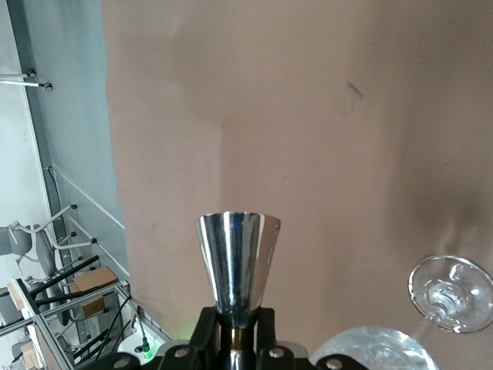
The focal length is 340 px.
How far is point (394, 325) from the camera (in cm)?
32.7
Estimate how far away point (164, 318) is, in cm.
72.8
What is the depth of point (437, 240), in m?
0.277
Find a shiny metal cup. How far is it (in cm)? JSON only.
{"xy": [236, 240], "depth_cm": 14.0}
